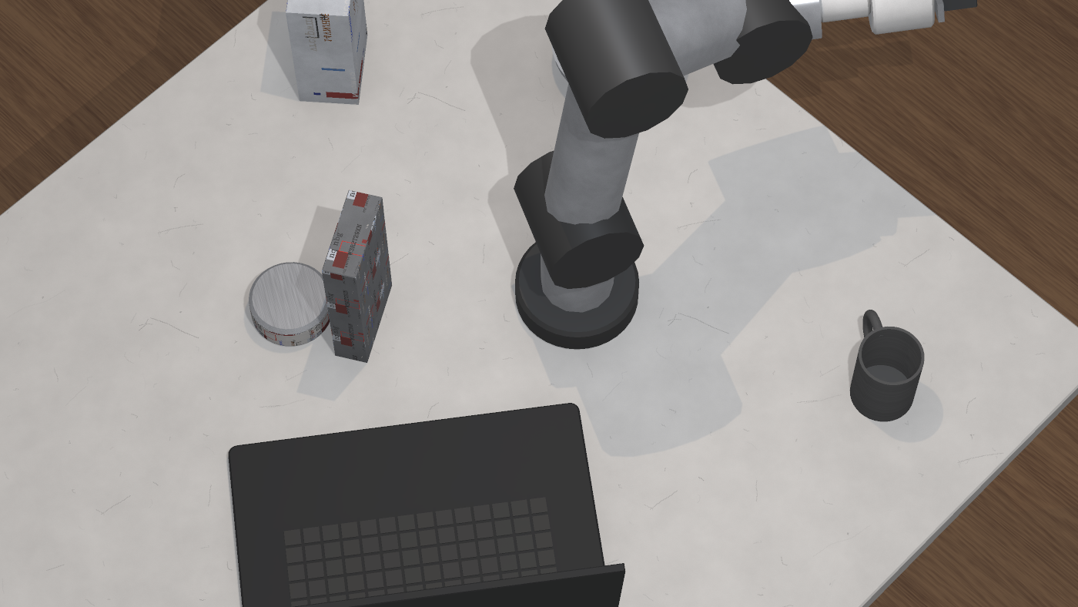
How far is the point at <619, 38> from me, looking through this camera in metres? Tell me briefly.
The camera is 2.31 m from the point at <619, 38>.
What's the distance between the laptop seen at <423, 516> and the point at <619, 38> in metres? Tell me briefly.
Best guess: 0.57 m.
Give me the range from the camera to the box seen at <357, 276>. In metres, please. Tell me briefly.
Approximately 2.54 m.
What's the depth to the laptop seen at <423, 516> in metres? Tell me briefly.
The laptop seen at <423, 516> sits about 2.61 m away.
